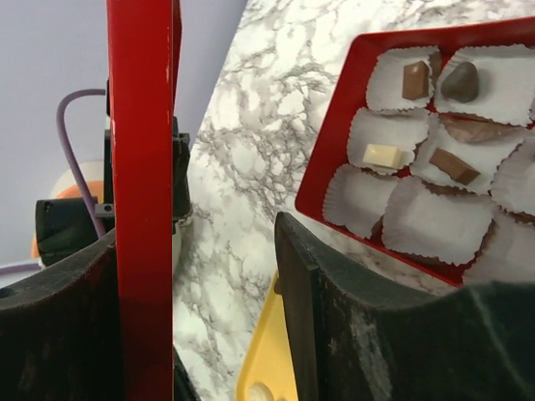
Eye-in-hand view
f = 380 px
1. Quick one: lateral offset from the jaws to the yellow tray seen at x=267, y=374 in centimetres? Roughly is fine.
5 right
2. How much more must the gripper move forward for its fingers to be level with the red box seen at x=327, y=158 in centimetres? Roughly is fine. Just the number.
20
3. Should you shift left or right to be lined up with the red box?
right
